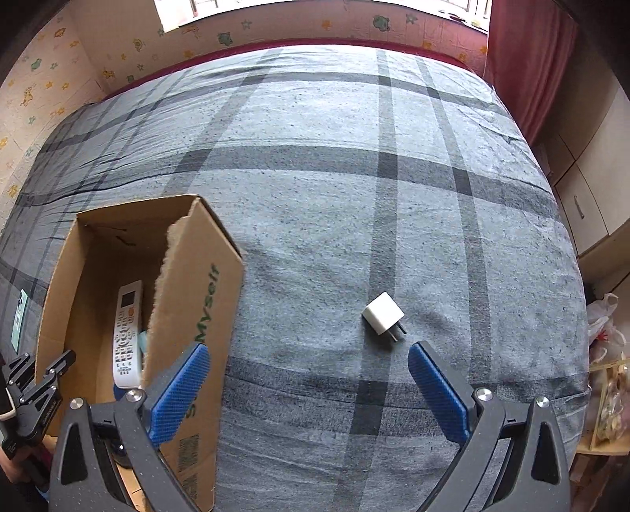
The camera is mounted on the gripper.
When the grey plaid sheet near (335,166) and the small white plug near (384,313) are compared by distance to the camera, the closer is the small white plug.
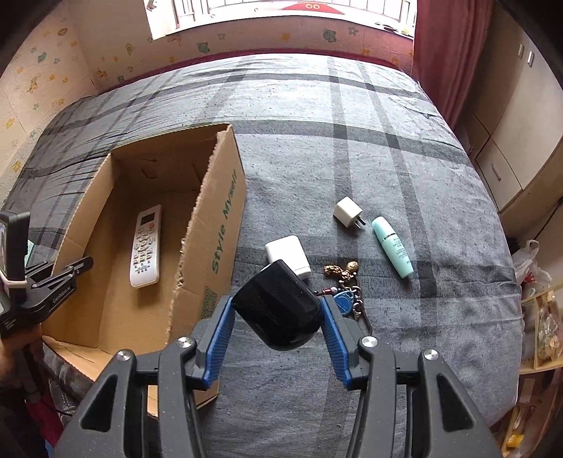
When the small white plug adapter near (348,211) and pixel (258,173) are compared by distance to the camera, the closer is the small white plug adapter near (348,211).
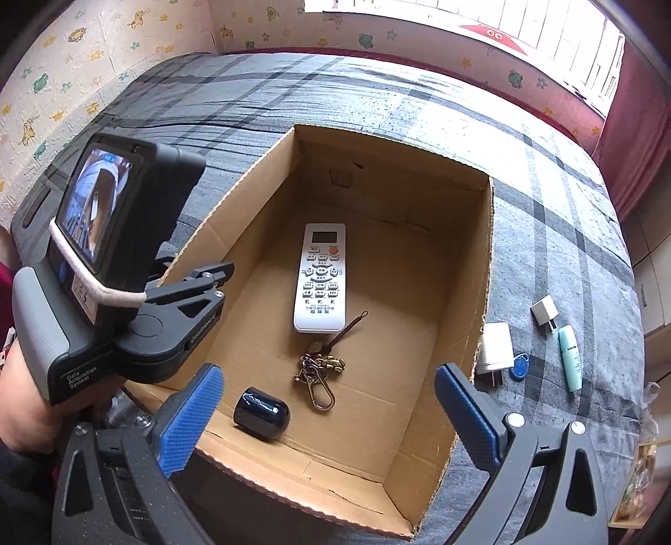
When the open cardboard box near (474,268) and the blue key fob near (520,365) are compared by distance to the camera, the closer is the open cardboard box.
